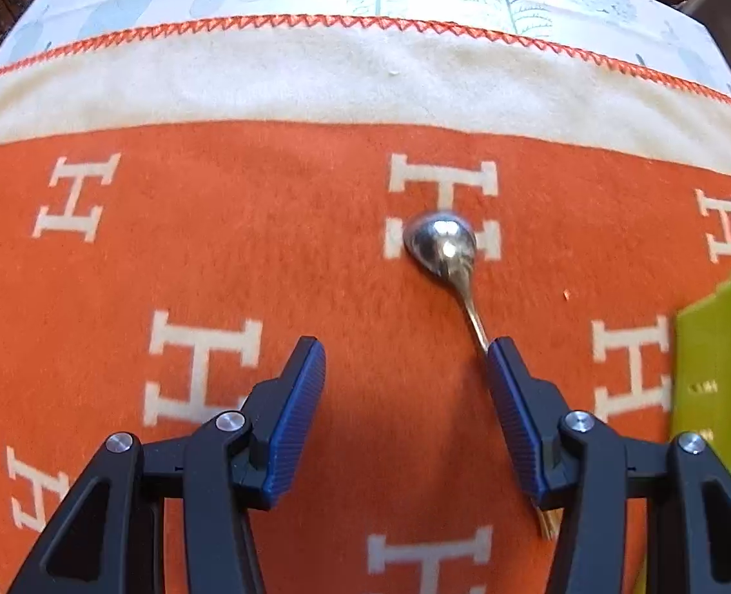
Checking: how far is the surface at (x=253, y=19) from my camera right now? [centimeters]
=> ~17.7 cm.
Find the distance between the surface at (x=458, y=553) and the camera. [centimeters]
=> ~12.7 cm.
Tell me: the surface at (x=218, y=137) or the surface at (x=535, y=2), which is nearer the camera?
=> The surface at (x=218, y=137).
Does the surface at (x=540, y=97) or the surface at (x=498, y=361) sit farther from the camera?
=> The surface at (x=540, y=97).
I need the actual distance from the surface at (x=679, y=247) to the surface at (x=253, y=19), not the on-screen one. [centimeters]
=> ~26.3 cm.
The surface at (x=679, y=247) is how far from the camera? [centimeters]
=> ~15.5 cm.
